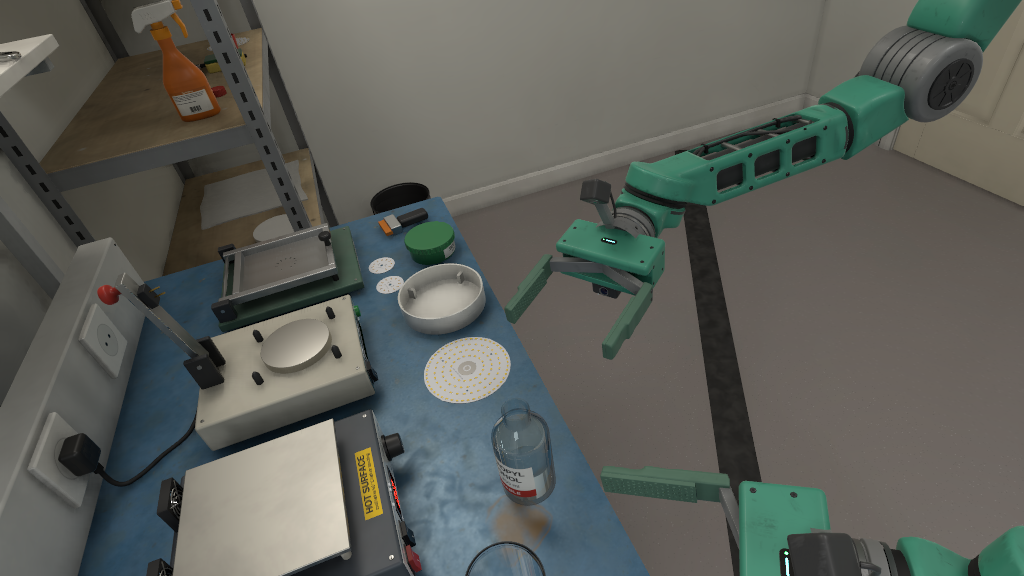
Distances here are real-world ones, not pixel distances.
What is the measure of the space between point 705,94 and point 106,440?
2.693 metres

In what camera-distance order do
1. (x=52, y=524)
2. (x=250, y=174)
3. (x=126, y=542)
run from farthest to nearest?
(x=250, y=174)
(x=126, y=542)
(x=52, y=524)

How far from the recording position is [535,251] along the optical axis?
7.487ft

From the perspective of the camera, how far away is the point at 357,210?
2406 millimetres

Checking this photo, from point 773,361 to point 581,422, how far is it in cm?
62.5

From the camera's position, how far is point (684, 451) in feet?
4.902

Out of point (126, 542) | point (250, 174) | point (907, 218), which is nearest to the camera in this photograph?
point (126, 542)

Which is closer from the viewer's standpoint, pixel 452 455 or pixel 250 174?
pixel 452 455

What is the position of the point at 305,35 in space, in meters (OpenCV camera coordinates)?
(-0.731, -0.893, 1.959)

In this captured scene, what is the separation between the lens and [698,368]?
170.6cm

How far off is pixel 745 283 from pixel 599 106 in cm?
107.0

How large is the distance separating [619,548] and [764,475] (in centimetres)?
101.9

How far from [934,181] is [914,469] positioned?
1499 millimetres

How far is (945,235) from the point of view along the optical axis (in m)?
2.037

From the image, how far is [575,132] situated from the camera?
255.6cm

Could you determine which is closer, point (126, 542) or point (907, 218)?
point (126, 542)

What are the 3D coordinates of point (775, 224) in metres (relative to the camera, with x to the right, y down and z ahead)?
(1.055, -0.254, 2.218)

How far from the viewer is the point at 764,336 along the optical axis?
1.772 meters

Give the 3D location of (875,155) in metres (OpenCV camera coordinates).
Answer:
(1.655, -0.603, 2.521)

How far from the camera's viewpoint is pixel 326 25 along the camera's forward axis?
1.964 m

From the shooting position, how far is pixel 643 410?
1.612 meters

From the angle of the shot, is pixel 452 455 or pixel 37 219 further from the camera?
pixel 37 219

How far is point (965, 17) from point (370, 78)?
1.882 metres
